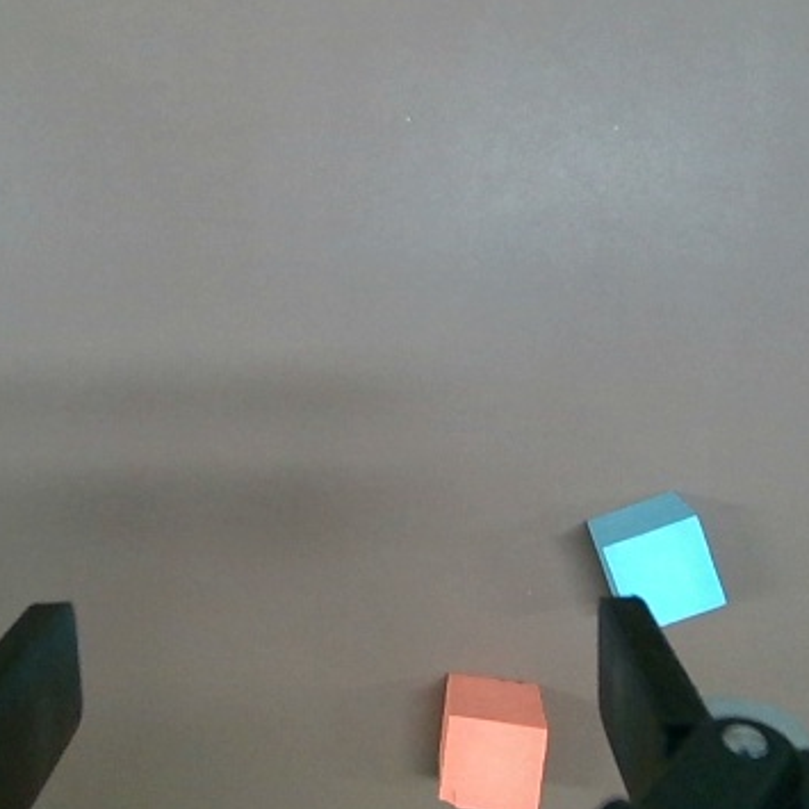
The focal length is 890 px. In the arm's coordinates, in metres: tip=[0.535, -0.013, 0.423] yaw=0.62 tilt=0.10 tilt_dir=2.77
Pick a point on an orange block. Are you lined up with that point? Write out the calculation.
Orange block: pixel (493, 734)
Going straight down, the gripper lands at: (414, 357)
Gap right in the image ≈ 0.047 m
Gap up in the image ≈ -0.232 m
Image right, in the arm's axes = (cos(yaw), sin(yaw)) = (cos(0.62), sin(0.62)) = (0.814, 0.581)
Image up, in the arm's axes = (-sin(yaw), cos(yaw)) = (-0.581, 0.814)
Move = gap right · image right + gap up · image up = 0.047 · (0.814, 0.581) + (-0.232) · (-0.581, 0.814) = (0.173, -0.162) m
New position = tip + move = (0.535, -0.013) + (0.173, -0.162) = (0.708, -0.175) m
Length of the move = √(0.173² + (-0.162)²) = 0.237 m
Lined up (within 0.02 m)? 0.237 ≥ 0.02, so no
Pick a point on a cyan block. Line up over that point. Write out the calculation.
Cyan block: pixel (655, 552)
Going straight down, the gripper lands at: (414, 357)
Gap right in the image ≈ 0.146 m
Gap up in the image ≈ -0.115 m
Image right, in the arm's axes = (cos(yaw), sin(yaw)) = (cos(0.62), sin(0.62)) = (0.814, 0.581)
Image up, in the arm's axes = (-sin(yaw), cos(yaw)) = (-0.581, 0.814)
Move = gap right · image right + gap up · image up = 0.146 · (0.814, 0.581) + (-0.115) · (-0.581, 0.814) = (0.186, -0.009) m
New position = tip + move = (0.535, -0.013) + (0.186, -0.009) = (0.721, -0.022) m
Length of the move = √(0.186² + (-0.009)²) = 0.186 m
Already lined up (within 0.02 m)? 0.186 ≥ 0.02, so no
